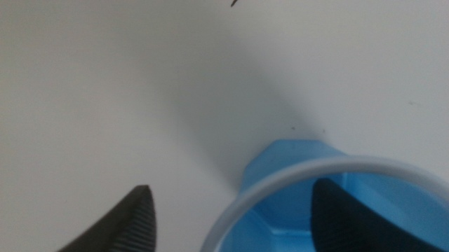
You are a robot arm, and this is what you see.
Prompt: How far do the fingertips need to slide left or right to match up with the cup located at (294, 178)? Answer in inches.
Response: I'd say 1.2 inches right.

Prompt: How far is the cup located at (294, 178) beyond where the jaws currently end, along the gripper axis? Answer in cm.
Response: Around 3.2 centimeters to go.

